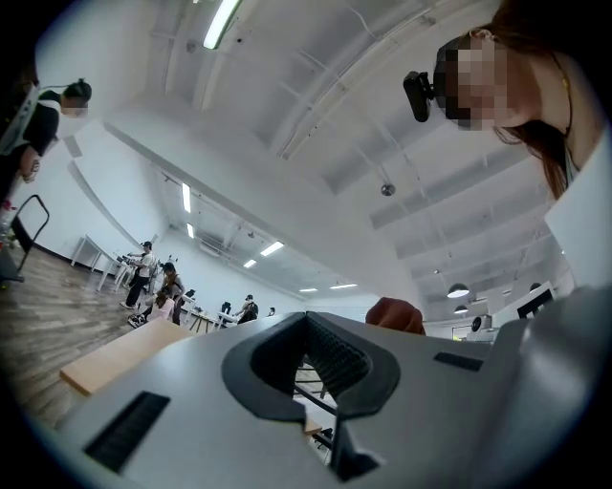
[request] camera to the surface at <200, 219> distance pls
Report lengths in centimeters. Number only.
[reply] 478
[request] Which one is closer up, the surface at <237, 222> or the surface at <387, 178>?
[reply] surface at <387, 178>
[request] What's the range from the camera to the surface at <299, 149> (centimeters)? Number only.
[reply] 221
[request] Along the viewing direction, how far away is the surface at <389, 256> (centimeters)? Number only.
[reply] 364
[request] I'd like the distance from the camera to the surface at <440, 240>. Report lengths in centimeters. Number only.
[reply] 302
[request] what is distance of the surface at <437, 215> to the camera
Report lengths in centimeters. Number only.
[reply] 251
[request] Could you work out the distance between the surface at <437, 215> and the surface at <440, 240> (centimeters)? Number only.
[reply] 99
[request] dist the surface at <387, 178> to the surface at <200, 219> (centimeters)? Number only.
[reply] 592
